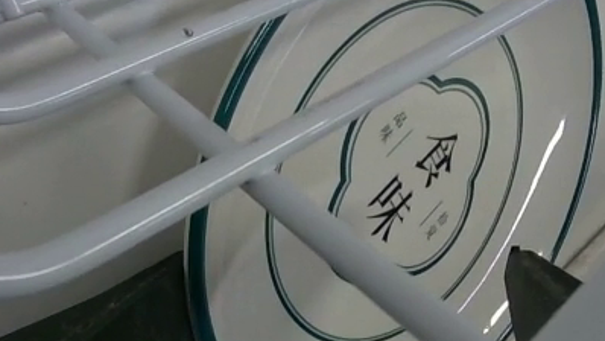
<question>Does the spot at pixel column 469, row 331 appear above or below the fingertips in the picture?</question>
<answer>In the picture, the spot at pixel column 469, row 331 is below the fingertips.</answer>
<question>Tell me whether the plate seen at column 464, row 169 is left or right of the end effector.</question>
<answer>My answer: right.</answer>
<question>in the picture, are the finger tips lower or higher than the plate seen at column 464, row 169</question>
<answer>The finger tips are lower in the picture.</answer>
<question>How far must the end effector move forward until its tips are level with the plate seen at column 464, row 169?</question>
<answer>That'd be 5.6 cm.</answer>
